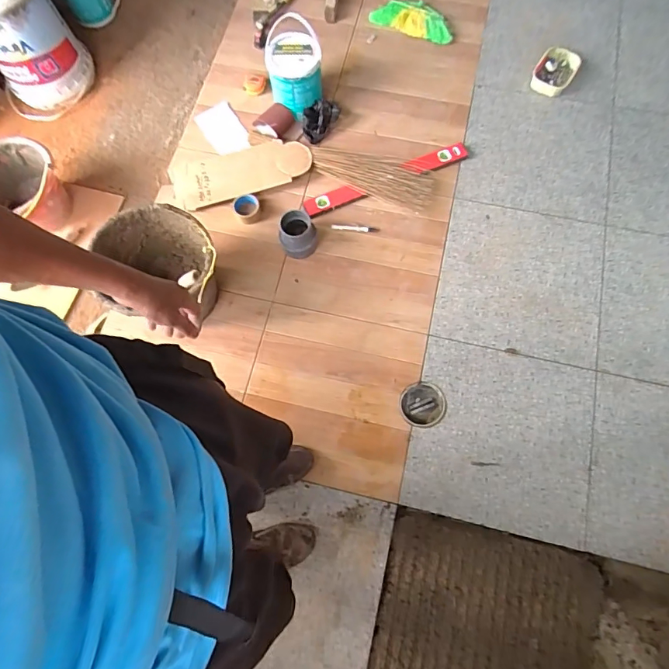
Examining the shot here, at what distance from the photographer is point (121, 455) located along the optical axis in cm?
25.2

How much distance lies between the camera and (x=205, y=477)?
0.36 meters

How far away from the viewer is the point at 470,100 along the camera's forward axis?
159.8cm

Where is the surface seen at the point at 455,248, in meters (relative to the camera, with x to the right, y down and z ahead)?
(0.391, -0.276, 1.405)

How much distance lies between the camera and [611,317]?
1.34 m

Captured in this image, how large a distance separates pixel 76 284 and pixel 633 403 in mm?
1406

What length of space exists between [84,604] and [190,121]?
1671mm

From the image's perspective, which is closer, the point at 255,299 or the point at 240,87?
the point at 255,299

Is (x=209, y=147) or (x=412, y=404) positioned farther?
(x=209, y=147)

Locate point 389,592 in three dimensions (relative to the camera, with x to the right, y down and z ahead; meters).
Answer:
(0.140, 0.658, 1.112)

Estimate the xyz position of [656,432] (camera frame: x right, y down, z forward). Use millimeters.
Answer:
(911, 277, 1232)

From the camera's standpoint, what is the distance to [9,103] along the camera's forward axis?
5.217 ft

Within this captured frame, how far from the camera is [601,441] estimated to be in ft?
3.98

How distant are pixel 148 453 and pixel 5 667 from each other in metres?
0.13

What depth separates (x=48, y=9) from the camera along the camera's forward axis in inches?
55.52

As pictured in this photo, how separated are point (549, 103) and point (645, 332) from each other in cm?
90.9

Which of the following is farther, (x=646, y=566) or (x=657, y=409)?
(x=657, y=409)

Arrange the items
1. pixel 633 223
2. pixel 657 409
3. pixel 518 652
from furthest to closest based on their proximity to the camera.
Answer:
1. pixel 633 223
2. pixel 657 409
3. pixel 518 652

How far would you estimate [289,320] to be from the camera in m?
1.33

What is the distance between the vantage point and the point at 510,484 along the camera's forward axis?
3.872 feet

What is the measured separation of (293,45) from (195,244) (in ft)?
2.40

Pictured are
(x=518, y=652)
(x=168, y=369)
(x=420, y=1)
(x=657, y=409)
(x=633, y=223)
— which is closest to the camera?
(x=168, y=369)

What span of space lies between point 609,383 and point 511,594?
2.123 feet
